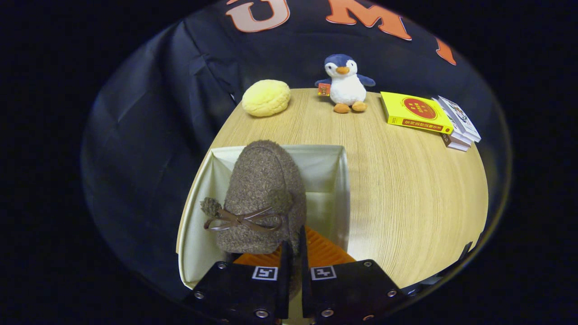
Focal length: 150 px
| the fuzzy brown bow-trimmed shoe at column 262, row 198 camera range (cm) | 12.6 |
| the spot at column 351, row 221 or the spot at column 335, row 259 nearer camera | spot at column 335, row 259 |
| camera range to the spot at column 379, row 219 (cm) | 25.6 |
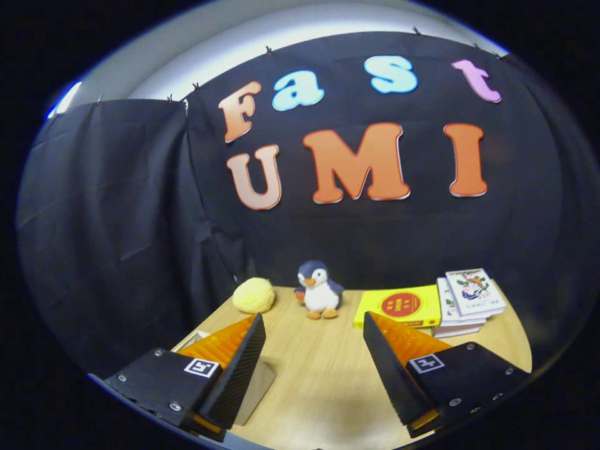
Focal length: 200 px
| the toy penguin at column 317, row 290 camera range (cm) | 63.1 |
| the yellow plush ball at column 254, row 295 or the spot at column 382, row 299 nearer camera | spot at column 382, row 299 |
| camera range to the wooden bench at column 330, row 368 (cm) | 39.3 |
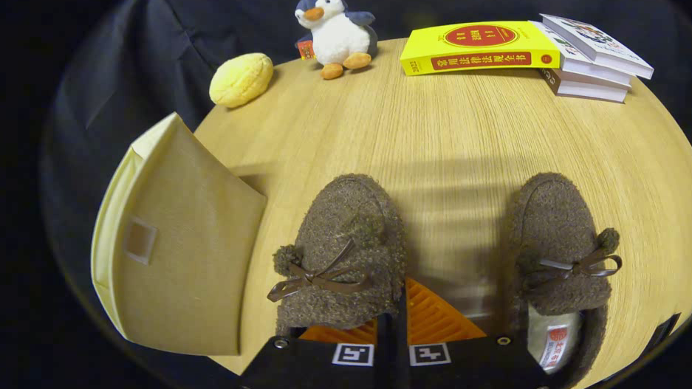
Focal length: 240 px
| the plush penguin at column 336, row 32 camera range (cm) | 36.3 |
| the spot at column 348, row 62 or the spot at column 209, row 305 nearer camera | spot at column 209, row 305 |
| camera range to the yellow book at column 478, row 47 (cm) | 25.5 |
